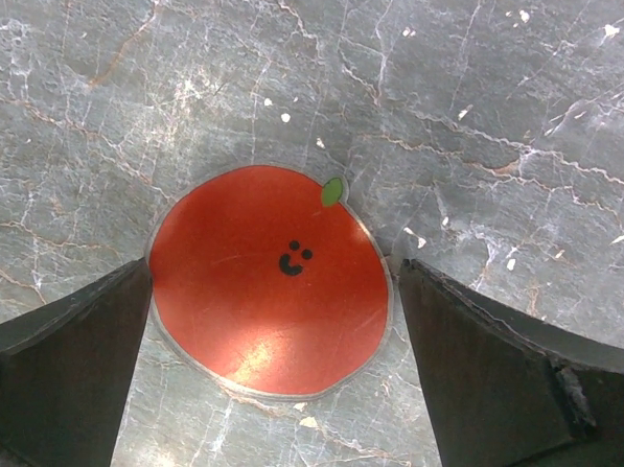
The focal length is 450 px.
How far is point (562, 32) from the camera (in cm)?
13.5
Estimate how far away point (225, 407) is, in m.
0.168
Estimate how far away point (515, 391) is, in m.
0.077
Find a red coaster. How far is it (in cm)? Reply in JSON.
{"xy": [272, 283], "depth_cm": 15.0}
